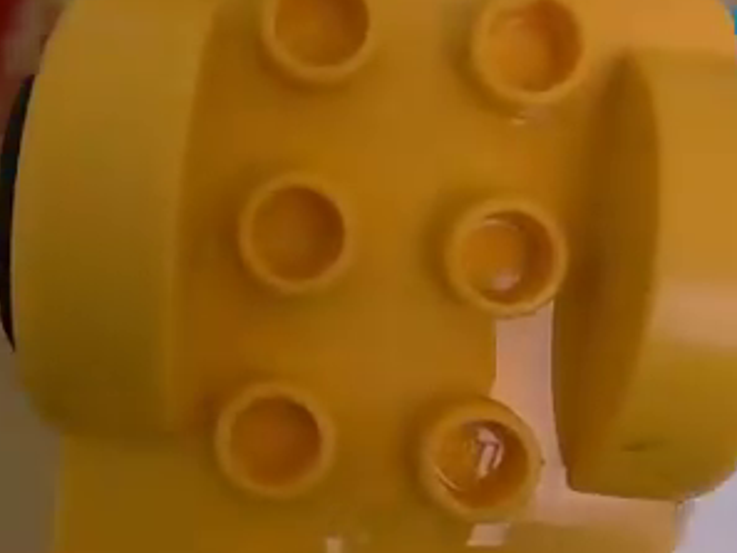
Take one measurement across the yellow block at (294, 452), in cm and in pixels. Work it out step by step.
Real span: about 4.8 cm
Endpoints: (66, 435), (712, 485)
Span in pixels = sqrt((712 - 66)^2 + (485 - 435)^2) = 648 px
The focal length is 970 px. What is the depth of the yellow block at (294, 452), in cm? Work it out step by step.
Distance = focal length * real span / span in pixels = 970 * 4.8 / 648 = 7.2 cm
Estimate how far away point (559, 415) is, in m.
0.07
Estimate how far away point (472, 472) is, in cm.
7.2
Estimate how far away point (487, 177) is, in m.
0.07
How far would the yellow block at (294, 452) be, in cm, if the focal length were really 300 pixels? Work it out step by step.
Distance = focal length * real span / span in pixels = 300 * 4.8 / 648 = 2.2 cm
